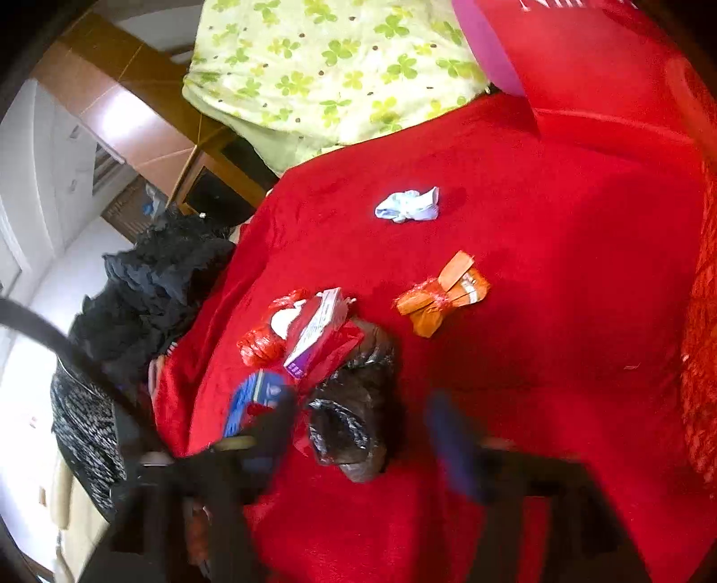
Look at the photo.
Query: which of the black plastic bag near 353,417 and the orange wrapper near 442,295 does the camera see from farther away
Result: the orange wrapper
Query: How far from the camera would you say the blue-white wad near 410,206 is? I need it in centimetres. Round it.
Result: 28 cm
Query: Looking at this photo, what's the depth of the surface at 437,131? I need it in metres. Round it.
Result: 0.44 m
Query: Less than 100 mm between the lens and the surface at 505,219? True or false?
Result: false
